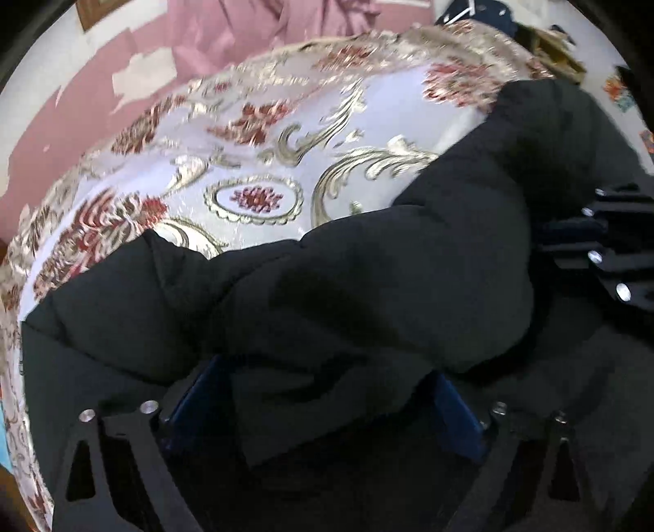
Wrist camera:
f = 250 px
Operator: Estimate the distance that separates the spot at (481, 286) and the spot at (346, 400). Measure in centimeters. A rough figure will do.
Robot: 7 cm
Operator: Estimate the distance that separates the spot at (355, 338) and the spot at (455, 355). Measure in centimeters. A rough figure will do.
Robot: 4 cm
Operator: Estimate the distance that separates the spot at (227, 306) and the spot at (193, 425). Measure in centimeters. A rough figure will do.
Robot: 5 cm
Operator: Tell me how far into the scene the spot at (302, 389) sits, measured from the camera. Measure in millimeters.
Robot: 91 mm
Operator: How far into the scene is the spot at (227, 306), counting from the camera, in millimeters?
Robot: 103 mm
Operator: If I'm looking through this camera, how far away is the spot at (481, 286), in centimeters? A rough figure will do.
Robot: 9 cm
